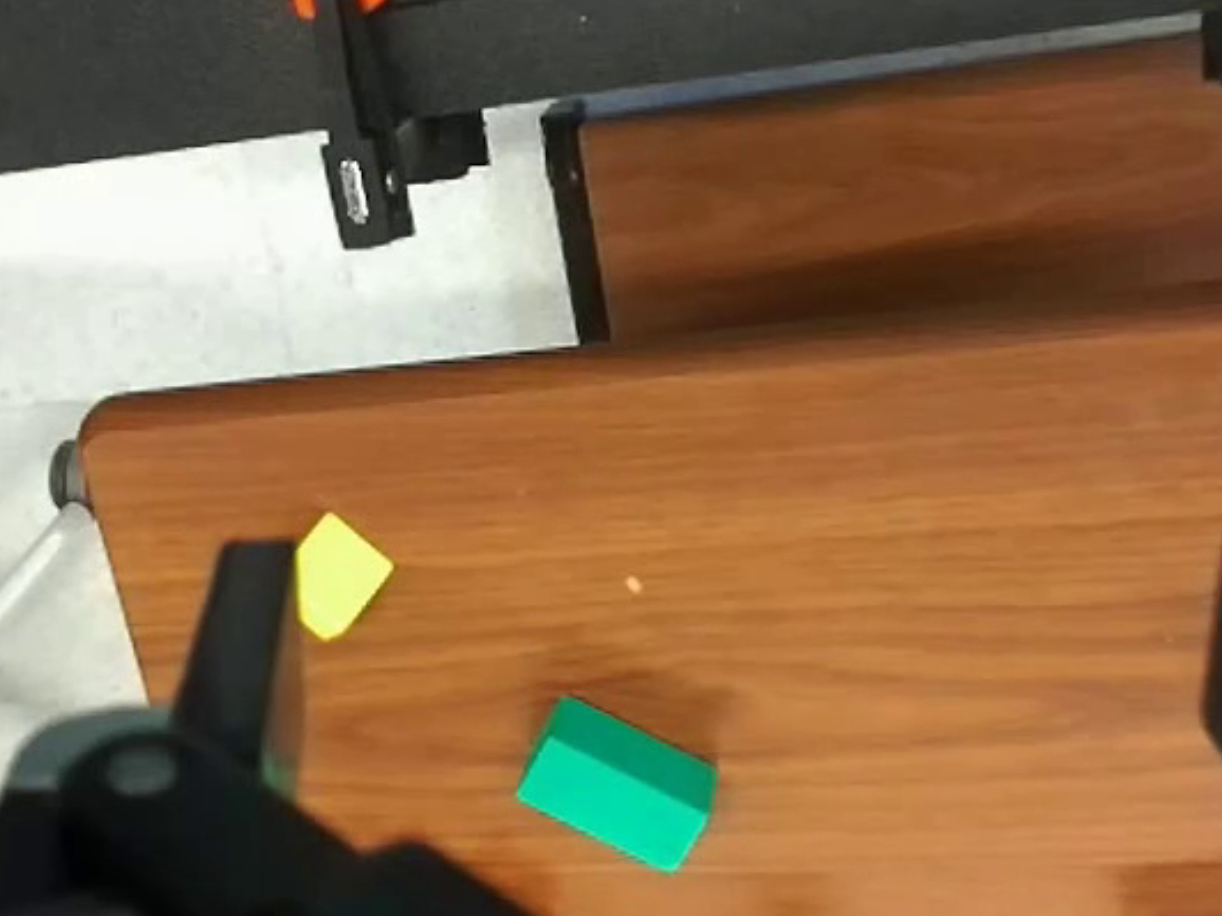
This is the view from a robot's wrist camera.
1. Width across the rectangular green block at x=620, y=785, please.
4.1 centimetres.
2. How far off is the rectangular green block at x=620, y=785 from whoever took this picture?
58.1 centimetres.
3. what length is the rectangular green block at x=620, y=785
6.3 centimetres.
